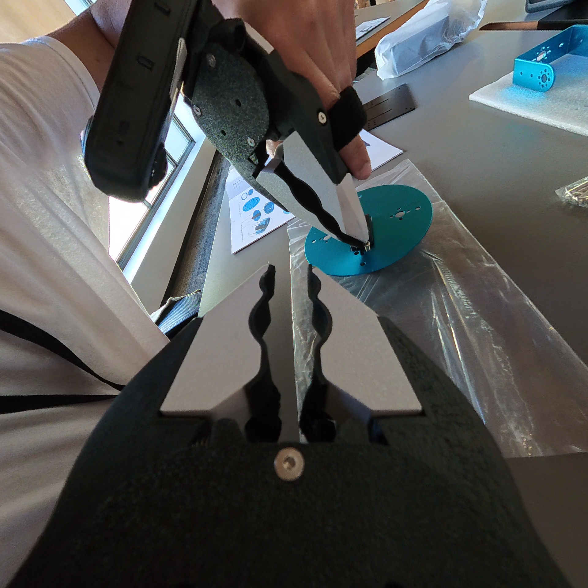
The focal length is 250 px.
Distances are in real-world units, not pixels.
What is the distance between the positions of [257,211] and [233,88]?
313 mm

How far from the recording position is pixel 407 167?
0.31 m

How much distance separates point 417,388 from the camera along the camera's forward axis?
0.225ft

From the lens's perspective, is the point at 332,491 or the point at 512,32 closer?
the point at 332,491

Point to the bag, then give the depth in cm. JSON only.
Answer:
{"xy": [413, 318], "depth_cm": 19.3}

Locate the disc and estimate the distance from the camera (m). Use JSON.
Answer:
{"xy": [397, 229], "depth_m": 0.213}

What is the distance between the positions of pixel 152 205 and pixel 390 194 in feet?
10.14

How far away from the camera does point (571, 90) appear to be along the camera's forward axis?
25.2 cm

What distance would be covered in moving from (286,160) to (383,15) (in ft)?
4.24

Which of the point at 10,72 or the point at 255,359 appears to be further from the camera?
the point at 10,72

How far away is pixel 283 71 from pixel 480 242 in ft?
0.63

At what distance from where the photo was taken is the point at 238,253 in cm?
39.0

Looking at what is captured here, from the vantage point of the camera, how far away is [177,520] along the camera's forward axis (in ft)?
0.14

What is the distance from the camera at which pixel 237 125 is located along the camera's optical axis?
0.16 m

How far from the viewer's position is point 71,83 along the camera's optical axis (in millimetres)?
239

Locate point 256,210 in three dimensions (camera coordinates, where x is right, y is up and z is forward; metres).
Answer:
(-0.069, 0.153, 0.452)

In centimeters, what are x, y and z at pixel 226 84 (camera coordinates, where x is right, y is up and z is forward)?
(-3.8, 11.7, 13.8)

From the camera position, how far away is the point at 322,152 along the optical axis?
0.15m
